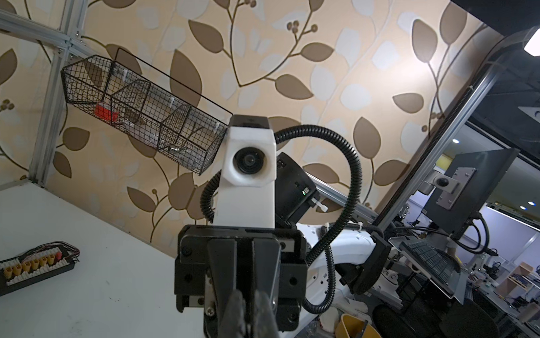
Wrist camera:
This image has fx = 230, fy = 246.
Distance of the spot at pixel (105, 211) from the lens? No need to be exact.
73 centimetres.
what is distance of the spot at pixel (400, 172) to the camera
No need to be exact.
70 centimetres, roughly.
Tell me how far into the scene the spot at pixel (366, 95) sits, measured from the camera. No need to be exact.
65 centimetres.
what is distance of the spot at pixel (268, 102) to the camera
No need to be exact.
The depth is 65 centimetres.
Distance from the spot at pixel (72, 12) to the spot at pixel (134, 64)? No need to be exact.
About 19 centimetres.
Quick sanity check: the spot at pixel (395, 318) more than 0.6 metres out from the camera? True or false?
true
